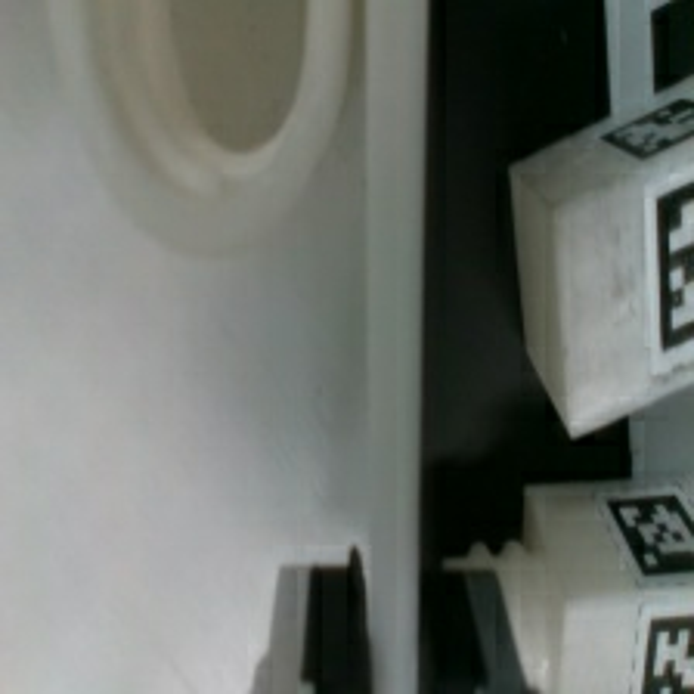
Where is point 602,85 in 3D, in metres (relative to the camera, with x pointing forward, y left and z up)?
(0.125, -0.063, 0.037)

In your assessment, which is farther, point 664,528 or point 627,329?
point 664,528

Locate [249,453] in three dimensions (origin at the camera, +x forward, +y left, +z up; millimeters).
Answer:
(130, 27, -17)

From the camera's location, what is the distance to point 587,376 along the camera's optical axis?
0.351ft

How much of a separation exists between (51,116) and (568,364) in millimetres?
121

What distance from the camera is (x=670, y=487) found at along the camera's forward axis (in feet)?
0.470

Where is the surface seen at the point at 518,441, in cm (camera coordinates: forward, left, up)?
(14.4, -4.9, -1.6)

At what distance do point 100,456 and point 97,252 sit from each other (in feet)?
0.104

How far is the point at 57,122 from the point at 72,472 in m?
0.052

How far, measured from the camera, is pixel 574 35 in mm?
122

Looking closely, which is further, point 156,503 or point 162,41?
point 156,503

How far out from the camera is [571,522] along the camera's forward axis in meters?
0.137

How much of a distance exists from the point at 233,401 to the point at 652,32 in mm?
118

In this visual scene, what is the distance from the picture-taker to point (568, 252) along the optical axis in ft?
0.336

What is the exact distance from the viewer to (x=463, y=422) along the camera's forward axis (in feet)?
0.467

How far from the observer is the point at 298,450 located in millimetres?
130

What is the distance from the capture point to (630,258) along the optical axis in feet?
0.337

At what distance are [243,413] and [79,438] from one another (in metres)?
0.044

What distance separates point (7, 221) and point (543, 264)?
0.417 feet

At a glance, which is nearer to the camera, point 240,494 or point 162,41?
point 162,41

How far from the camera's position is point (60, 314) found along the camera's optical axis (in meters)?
0.123
